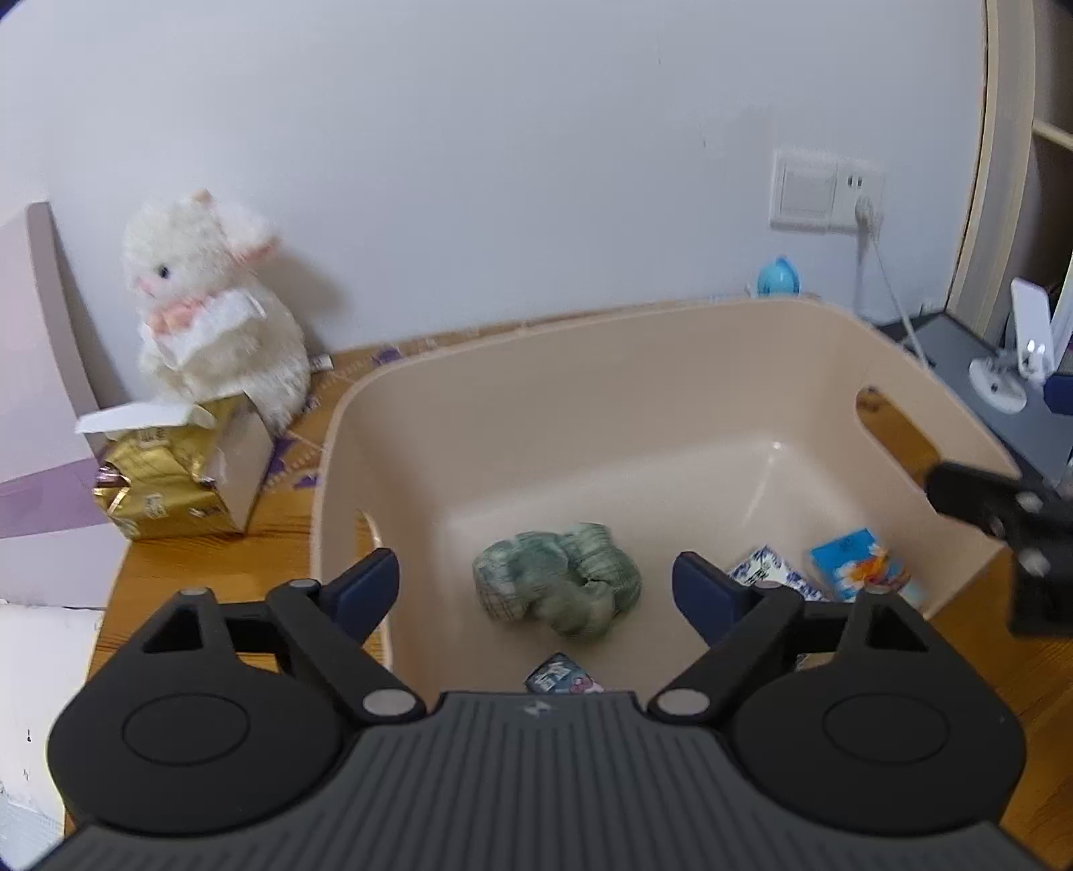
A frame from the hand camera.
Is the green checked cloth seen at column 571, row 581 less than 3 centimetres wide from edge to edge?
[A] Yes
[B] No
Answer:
B
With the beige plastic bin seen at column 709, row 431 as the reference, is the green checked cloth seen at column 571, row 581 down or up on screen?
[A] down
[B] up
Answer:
A
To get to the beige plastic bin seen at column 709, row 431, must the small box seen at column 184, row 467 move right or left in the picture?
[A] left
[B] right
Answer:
B
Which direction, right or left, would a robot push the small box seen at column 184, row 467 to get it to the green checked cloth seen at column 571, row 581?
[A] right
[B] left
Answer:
A
